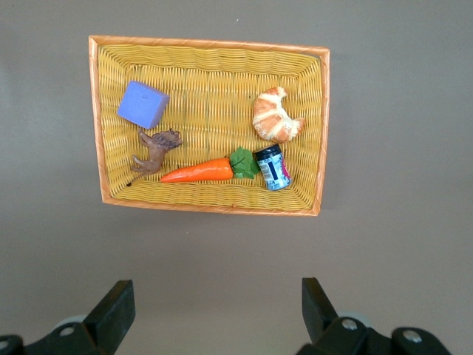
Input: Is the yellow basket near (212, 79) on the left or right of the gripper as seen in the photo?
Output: left
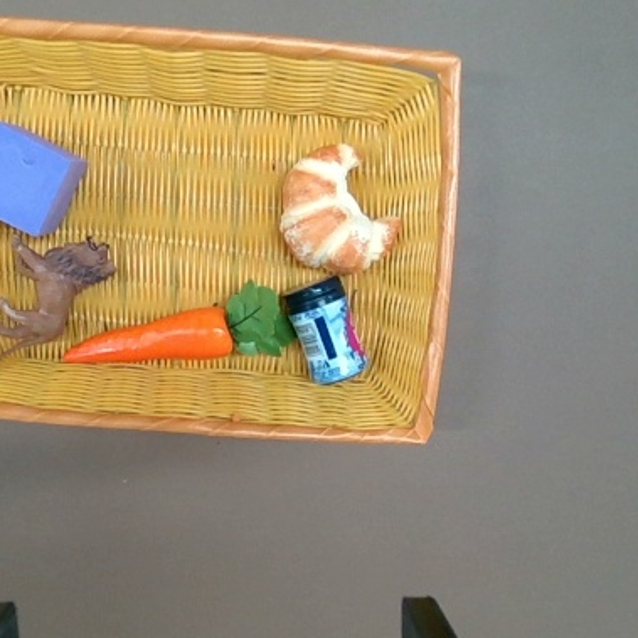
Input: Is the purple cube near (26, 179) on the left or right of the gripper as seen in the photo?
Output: left
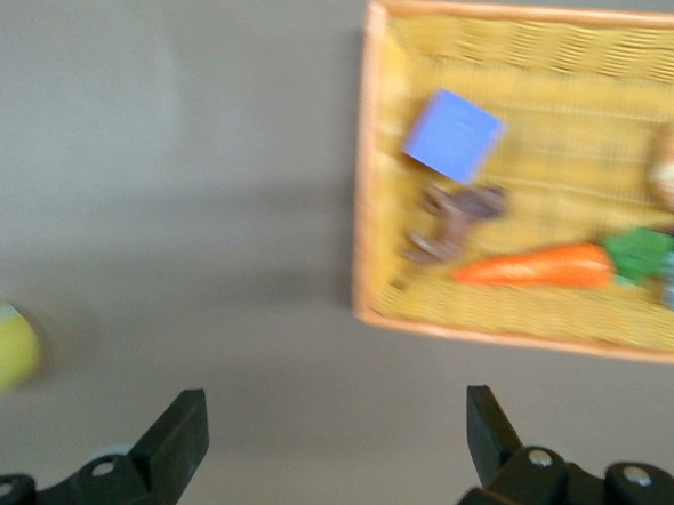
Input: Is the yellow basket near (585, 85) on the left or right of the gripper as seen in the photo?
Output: right
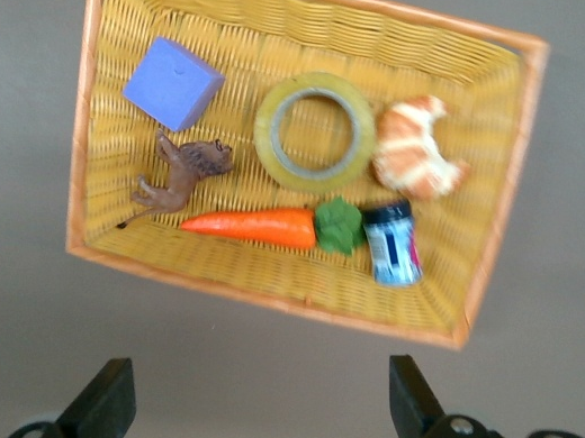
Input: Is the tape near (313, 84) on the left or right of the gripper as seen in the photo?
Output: right
